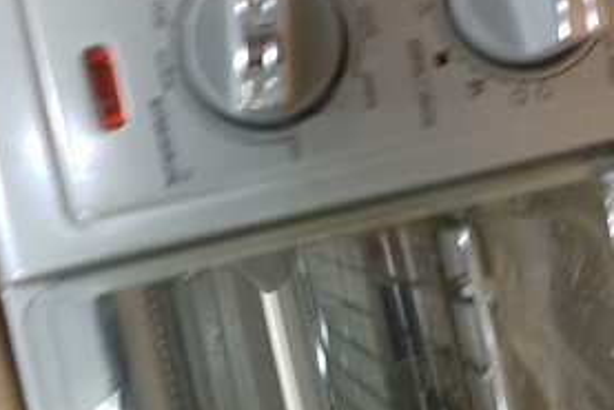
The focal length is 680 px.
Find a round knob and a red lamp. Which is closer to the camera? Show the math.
Round knob: pixel (256, 36), depth ~ 13.5 cm
Red lamp: pixel (107, 87), depth ~ 15.9 cm
Compare the depths: 13.5 < 15.9
Closer to the camera: round knob
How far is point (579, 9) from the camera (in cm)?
13.9
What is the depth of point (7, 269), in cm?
16.6
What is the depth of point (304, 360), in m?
0.388
